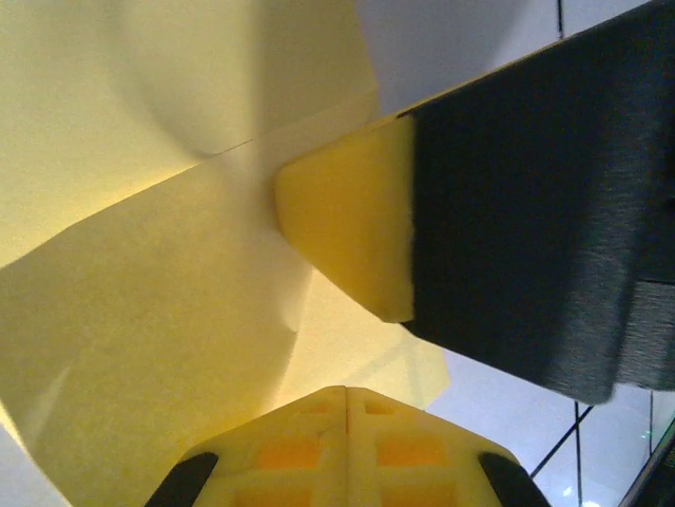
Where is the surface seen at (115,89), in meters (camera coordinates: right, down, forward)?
(-0.038, -0.029, 0.072)

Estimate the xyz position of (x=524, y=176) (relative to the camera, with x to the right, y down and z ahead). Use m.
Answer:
(0.025, -0.011, 0.055)

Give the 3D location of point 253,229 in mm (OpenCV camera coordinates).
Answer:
(-18, -6, 91)

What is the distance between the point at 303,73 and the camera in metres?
0.093

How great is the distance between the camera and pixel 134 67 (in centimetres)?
7.3

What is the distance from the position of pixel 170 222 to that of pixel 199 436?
0.047 meters

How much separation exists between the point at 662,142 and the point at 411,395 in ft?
0.324

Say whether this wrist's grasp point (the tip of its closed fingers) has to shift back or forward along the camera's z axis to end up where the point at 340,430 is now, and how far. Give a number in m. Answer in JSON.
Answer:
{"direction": "back", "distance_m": 0.022}

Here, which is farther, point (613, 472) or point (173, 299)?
point (613, 472)

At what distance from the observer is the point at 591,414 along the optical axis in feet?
0.712

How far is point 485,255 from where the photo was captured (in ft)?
0.197

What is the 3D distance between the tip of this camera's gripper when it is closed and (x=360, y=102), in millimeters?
73

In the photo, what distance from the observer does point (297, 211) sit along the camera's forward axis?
84 millimetres

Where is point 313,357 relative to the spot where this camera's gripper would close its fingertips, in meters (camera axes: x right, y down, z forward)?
(-0.007, -0.009, 0.012)

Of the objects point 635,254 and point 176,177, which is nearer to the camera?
point 635,254

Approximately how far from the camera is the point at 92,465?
7.8cm

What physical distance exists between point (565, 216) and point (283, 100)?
6.2 centimetres

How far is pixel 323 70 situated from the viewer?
9.5cm

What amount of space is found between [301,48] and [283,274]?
5.0cm

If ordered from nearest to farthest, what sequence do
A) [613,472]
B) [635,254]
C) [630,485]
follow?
[635,254] → [613,472] → [630,485]

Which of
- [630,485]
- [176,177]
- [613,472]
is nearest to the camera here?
[176,177]

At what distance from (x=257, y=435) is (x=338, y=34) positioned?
87mm

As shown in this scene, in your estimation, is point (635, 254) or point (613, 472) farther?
point (613, 472)

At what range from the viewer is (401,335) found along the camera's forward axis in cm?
12.3

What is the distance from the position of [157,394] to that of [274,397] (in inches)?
1.09

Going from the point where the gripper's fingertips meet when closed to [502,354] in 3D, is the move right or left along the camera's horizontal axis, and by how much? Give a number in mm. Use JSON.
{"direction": "right", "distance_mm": 24}

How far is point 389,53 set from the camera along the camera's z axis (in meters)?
0.106
